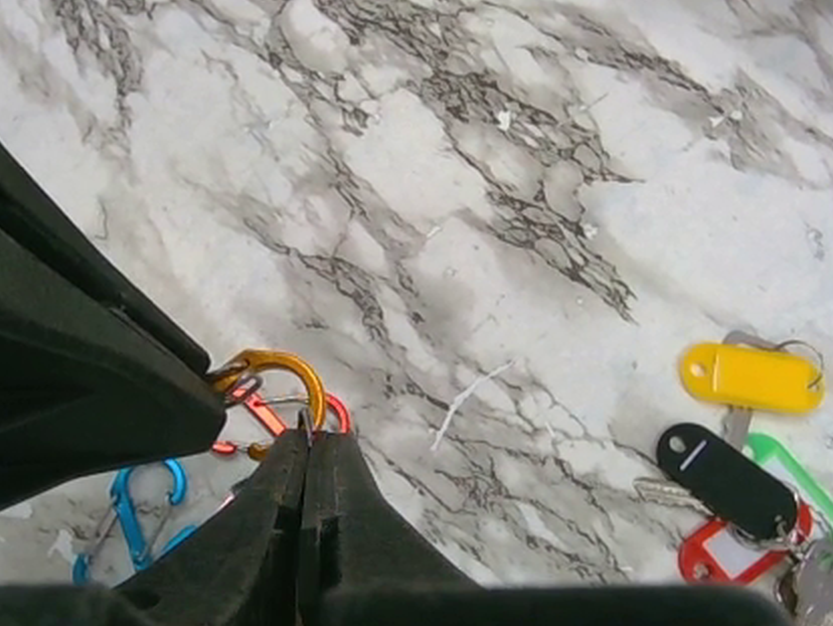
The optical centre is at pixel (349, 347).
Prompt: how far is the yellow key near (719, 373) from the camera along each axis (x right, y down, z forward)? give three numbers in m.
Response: 0.130, 0.009, 0.278

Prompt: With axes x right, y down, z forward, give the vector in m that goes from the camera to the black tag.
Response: 0.129, 0.048, 0.260

